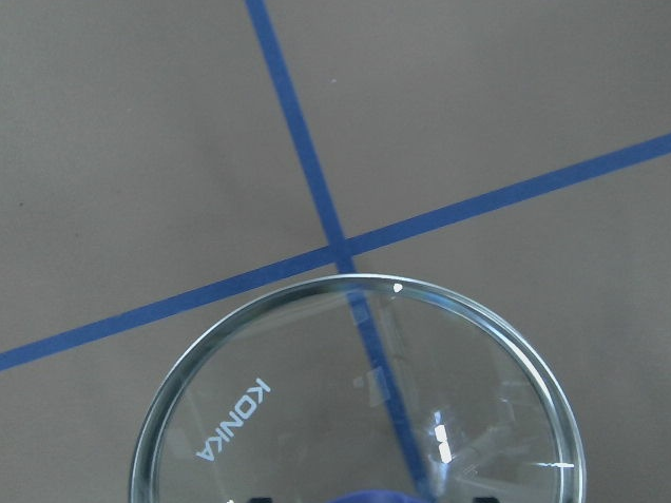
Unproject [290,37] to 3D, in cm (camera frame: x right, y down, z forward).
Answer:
(-2.5, -11.7, 26.9)

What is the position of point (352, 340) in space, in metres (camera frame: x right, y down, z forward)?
(0.009, 0.048, 0.264)

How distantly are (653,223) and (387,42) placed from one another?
175 mm

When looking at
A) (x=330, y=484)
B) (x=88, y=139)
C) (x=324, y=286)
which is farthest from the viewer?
(x=88, y=139)

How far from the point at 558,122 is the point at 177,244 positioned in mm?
221

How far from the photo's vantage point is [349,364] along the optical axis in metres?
0.26

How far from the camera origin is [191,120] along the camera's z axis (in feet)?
0.90

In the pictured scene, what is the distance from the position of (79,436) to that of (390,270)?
21.0 centimetres

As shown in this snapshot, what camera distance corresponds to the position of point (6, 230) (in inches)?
11.19

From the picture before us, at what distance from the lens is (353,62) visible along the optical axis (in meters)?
0.27

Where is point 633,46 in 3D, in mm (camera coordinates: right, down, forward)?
(159, -110, 261)

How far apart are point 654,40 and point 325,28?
0.18 metres

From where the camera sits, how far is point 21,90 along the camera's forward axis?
278 mm

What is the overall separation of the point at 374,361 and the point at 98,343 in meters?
0.16

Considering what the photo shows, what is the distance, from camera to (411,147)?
270mm

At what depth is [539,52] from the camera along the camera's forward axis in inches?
10.37

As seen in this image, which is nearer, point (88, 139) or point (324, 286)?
point (324, 286)

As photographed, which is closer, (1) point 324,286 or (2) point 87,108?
(1) point 324,286

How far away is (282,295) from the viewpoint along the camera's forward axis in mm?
212

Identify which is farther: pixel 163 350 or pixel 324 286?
pixel 163 350

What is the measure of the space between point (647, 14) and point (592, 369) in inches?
7.67

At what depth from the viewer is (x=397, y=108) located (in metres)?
0.27

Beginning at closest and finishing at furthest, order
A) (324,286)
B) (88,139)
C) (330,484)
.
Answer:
(324,286) < (330,484) < (88,139)
